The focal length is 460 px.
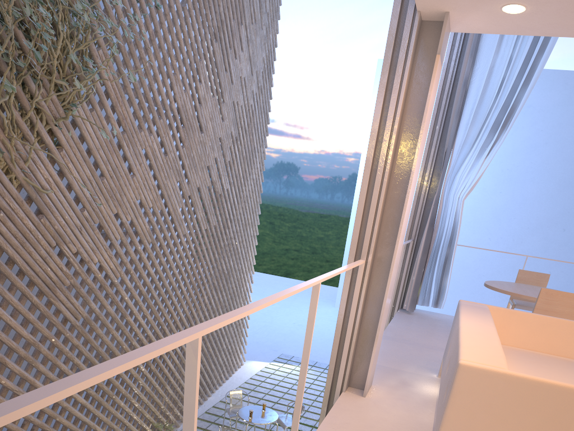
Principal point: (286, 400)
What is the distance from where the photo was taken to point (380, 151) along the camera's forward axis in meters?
1.44

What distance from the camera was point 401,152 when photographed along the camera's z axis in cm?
148

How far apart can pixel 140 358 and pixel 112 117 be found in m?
2.53

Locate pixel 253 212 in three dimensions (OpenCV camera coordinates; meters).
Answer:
(-0.37, -2.06, 5.05)

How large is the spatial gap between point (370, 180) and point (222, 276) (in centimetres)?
318

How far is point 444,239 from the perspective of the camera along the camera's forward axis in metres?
3.16

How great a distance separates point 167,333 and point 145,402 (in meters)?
0.57

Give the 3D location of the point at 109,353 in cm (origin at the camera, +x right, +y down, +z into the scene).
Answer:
(-113, -30, 294)

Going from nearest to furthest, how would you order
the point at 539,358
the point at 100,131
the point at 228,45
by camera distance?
the point at 539,358
the point at 100,131
the point at 228,45

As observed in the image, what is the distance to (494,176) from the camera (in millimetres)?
8140

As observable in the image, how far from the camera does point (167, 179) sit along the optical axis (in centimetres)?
308

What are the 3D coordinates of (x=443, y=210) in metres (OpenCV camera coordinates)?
(1.05, -1.28, 3.11)

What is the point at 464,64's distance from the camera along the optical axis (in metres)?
2.59

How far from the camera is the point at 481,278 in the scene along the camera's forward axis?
8.76 m

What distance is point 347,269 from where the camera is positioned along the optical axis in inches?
51.8

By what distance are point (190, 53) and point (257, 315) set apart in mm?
5399

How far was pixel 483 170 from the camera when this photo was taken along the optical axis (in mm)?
2960

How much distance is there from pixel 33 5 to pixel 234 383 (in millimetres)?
3813

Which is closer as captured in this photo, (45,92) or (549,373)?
(549,373)

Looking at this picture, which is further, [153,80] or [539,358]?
[153,80]

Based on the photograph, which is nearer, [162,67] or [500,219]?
[162,67]

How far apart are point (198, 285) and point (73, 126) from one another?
1.94m

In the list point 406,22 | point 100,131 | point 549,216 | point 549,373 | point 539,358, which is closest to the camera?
point 406,22
